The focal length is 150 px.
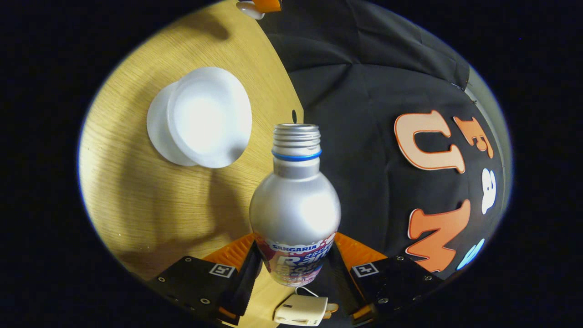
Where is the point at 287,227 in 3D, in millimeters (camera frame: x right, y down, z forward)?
(-3, 36, 72)

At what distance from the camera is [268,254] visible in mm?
88

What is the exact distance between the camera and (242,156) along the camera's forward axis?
0.751 ft

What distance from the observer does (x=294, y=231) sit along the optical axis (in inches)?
2.81

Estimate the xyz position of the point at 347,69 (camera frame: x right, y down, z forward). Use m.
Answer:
(0.275, -0.566, 0.541)

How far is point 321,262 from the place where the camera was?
0.102 meters

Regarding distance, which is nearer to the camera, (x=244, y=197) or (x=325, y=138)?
(x=244, y=197)

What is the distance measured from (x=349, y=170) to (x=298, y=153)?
431 millimetres

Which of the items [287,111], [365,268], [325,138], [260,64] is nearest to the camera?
[365,268]

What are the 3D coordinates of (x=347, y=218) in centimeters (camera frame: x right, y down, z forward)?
(17.5, 18.4, 41.8)

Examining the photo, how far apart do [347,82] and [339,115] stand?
0.752ft

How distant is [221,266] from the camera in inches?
2.40

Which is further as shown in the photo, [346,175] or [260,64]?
[346,175]

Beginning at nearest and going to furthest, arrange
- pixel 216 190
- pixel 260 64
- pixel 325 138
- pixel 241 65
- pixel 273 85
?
pixel 216 190, pixel 241 65, pixel 260 64, pixel 273 85, pixel 325 138

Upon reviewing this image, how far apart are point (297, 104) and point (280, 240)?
0.600 metres

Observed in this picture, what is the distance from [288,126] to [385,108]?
0.599m

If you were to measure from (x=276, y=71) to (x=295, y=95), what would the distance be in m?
0.193

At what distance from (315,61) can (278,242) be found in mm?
793

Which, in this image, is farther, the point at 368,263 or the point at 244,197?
the point at 244,197

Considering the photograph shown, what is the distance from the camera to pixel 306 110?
0.624 metres

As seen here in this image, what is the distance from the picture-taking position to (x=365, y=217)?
391 mm

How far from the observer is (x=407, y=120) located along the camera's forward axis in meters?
0.409

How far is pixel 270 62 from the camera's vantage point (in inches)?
12.83
